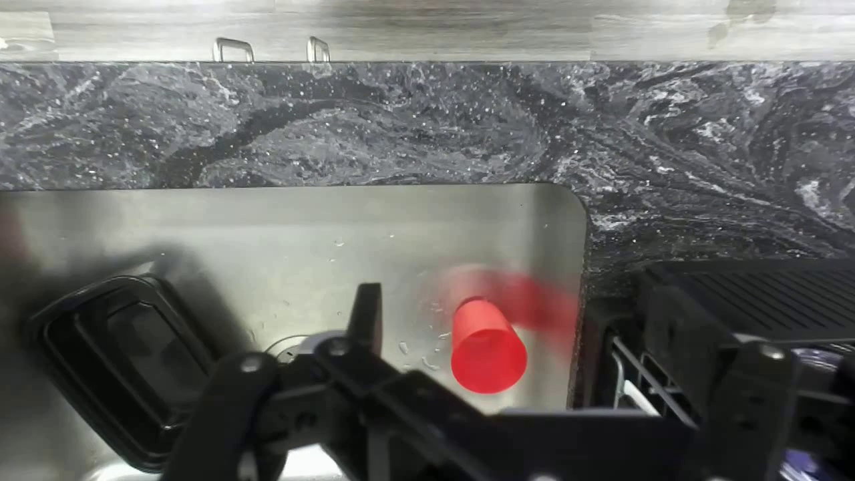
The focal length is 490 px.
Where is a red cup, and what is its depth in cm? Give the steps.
Pixel: (489, 351)
Opposite edges: (489, 300), (489, 394)
Size in the image = 394 - 300 = 94 px
Real size ≈ 10.0 cm
Distance = focal length · real size / size in the image = 490 · 10.0 / 94 = 52.1 cm
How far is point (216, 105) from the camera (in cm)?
33.5
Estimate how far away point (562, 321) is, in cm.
45.9
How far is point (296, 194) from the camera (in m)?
0.506
